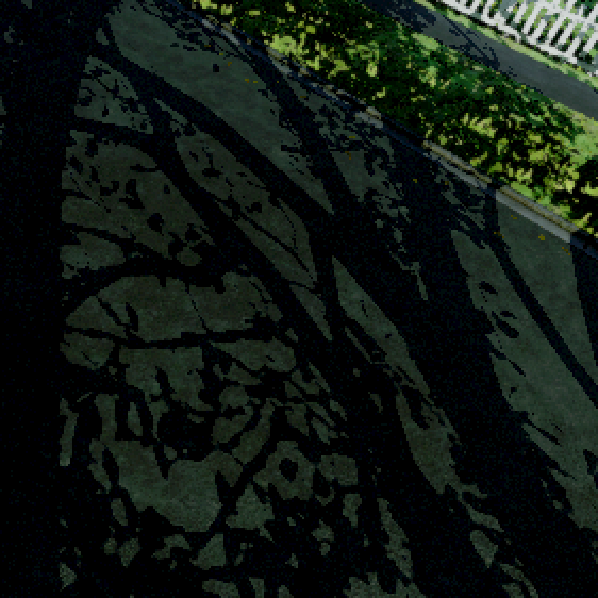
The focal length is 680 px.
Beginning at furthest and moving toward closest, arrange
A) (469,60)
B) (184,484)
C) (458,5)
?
(458,5)
(469,60)
(184,484)

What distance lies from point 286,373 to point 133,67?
4.19 meters

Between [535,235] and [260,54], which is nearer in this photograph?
[535,235]

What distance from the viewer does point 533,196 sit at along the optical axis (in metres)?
8.09

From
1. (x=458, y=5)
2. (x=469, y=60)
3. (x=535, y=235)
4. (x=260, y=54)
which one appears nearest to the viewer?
(x=535, y=235)

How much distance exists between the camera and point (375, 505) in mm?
4603

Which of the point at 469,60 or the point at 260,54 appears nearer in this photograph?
the point at 260,54

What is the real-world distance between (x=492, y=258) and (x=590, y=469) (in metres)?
2.10

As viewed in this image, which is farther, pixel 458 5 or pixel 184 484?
pixel 458 5

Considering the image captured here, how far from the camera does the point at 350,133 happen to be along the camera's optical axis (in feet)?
25.6

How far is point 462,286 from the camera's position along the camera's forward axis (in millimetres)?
6467

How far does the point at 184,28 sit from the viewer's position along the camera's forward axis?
838 centimetres

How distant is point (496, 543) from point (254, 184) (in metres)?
3.36

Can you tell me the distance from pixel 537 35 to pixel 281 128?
236 inches

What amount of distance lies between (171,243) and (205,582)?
2.52 metres

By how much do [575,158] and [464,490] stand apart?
5.45 meters

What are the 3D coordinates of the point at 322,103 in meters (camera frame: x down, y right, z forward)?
(-2.36, 0.27, 8.12)

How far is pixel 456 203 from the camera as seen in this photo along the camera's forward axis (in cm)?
745

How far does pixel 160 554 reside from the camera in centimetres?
387

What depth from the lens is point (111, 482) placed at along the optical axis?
13.1 ft

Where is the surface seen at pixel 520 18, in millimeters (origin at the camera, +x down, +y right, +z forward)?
(-4544, 3489, 11225)

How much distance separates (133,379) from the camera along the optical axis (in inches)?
177

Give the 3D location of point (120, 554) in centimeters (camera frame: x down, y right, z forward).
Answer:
(131, -96, 378)
